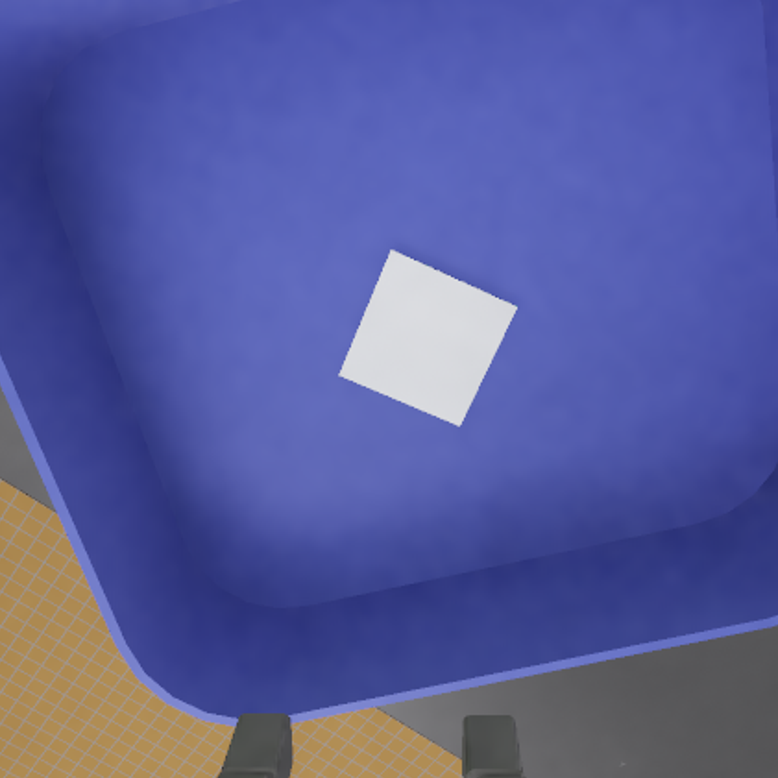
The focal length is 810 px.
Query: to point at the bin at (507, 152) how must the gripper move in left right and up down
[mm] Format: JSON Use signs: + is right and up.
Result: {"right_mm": 42, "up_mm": 117}
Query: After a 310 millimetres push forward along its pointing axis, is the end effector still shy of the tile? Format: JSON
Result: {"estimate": false}
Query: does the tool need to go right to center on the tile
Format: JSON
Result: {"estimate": true}
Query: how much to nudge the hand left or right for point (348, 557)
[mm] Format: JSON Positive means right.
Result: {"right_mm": -26}
